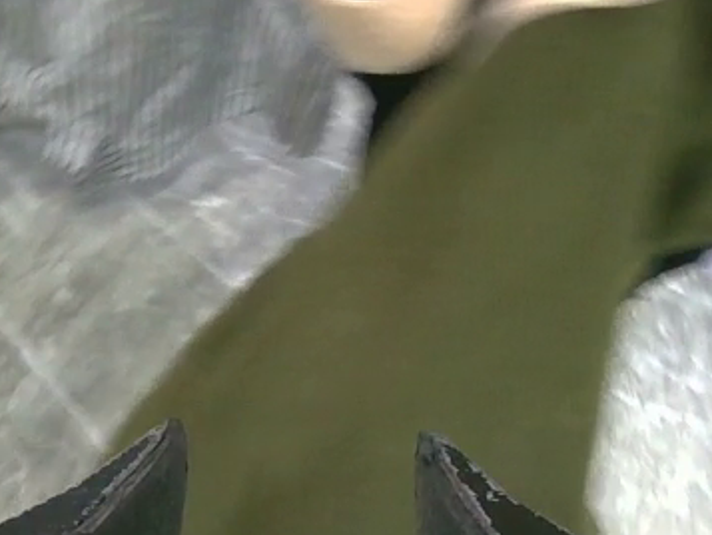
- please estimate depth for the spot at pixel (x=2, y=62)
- 35.3 cm
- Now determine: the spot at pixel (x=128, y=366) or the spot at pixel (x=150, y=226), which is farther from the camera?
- the spot at pixel (x=150, y=226)
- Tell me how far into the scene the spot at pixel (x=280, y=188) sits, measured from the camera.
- 51.7 cm
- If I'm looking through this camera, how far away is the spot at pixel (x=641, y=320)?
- 51.5 cm
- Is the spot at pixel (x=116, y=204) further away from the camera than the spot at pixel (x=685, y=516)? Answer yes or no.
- yes
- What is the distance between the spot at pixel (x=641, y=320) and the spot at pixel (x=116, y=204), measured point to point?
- 34.0 cm
